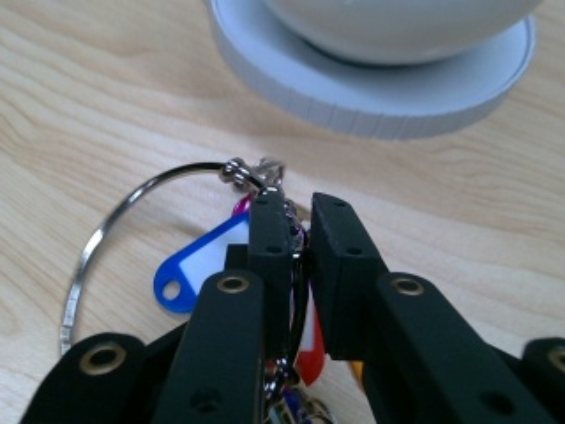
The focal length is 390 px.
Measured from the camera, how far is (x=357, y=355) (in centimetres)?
8.1

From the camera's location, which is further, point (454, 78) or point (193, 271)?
point (454, 78)

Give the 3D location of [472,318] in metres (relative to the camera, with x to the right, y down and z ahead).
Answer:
(0.067, 0.038, 0.139)

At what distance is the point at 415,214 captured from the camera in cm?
15.7

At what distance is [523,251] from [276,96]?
121mm

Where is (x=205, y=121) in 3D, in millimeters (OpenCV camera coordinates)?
(-34, -41, 170)

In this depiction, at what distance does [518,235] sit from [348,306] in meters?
0.114

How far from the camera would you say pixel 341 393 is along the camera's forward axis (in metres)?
0.122

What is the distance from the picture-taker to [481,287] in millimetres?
145

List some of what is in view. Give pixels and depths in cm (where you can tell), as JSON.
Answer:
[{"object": "blue tag", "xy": [193, 265], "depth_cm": 10.8}, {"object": "key ring", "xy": [124, 232]}]

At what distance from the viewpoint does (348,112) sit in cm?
16.5

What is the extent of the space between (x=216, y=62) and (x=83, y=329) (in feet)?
0.439

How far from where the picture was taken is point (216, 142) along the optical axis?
16.5cm

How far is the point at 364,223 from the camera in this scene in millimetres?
153

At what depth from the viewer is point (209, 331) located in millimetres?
60

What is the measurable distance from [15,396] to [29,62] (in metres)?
0.149

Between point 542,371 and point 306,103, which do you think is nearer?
point 542,371
